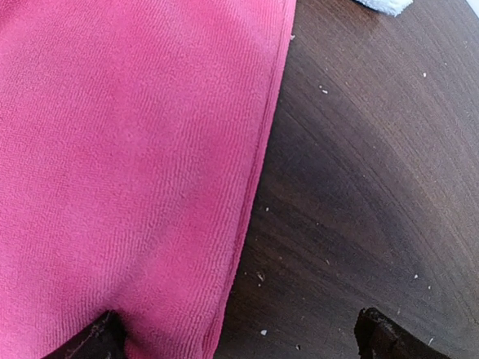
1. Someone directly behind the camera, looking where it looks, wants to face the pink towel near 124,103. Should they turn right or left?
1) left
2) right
1
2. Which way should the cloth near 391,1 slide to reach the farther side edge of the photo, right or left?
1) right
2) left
2
